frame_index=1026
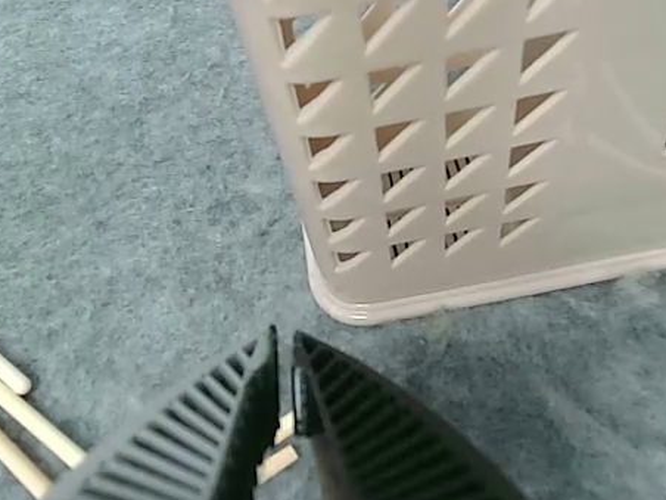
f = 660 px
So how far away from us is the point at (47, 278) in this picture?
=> The depth is 233mm.
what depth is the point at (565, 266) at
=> Maybe 190mm.
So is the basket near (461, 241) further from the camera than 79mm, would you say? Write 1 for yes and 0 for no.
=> 1
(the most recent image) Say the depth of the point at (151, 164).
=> About 250mm.
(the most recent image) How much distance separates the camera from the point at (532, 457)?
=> Estimated at 173mm.
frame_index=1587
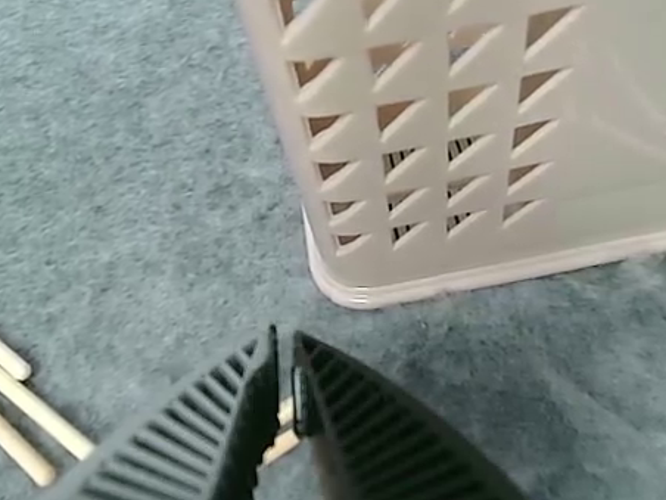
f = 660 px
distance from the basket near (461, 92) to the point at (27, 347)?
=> The distance is about 161mm.
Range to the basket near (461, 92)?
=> Around 137mm.
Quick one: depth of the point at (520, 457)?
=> The camera is 170mm from the point at (520, 457).
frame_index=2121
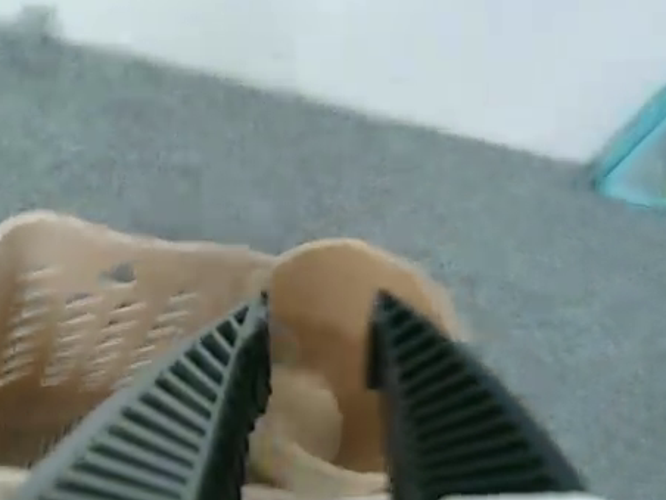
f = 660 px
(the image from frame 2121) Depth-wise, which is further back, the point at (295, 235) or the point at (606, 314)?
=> The more distant is the point at (606, 314).
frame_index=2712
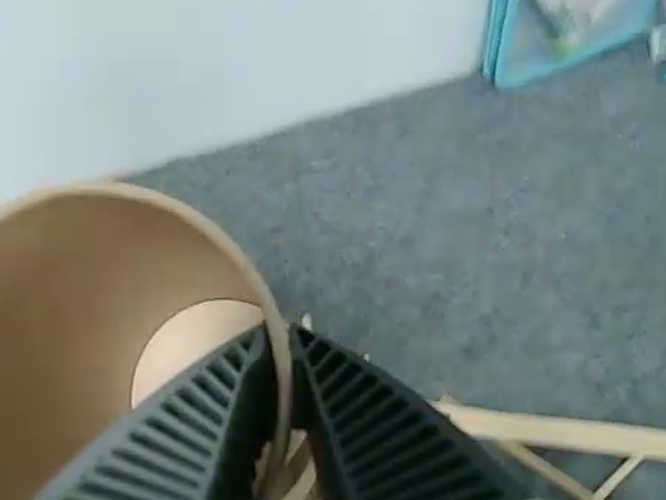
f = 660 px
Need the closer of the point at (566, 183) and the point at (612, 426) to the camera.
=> the point at (612, 426)
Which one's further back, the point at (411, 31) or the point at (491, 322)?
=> The point at (411, 31) is more distant.
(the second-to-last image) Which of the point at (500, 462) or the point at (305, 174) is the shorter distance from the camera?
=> It looks like the point at (500, 462) is nearer.
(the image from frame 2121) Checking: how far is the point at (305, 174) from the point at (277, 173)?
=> Just about 22mm.
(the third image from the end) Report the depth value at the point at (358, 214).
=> Close to 168mm.
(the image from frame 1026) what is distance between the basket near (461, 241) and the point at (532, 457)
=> It comes to 58mm.
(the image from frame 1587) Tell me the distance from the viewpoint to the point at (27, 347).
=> I'd estimate 216mm.
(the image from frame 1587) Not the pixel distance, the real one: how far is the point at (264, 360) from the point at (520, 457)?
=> Around 87mm, point to point.
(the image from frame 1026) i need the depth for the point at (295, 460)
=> I'd estimate 184mm.
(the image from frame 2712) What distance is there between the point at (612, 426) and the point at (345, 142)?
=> About 308mm.
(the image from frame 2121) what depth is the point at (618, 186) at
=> Somewhere near 666mm.
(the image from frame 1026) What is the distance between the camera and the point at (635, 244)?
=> It's roughly 190mm from the lens.
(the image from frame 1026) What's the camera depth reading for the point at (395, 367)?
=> The depth is 192mm.
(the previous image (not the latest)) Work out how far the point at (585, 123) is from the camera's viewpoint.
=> Somewhere near 623mm.
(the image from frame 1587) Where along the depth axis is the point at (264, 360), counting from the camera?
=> Estimated at 116mm.
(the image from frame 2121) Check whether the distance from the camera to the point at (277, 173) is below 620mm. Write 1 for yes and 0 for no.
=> 1
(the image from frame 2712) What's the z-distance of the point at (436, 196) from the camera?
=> That's 557mm.
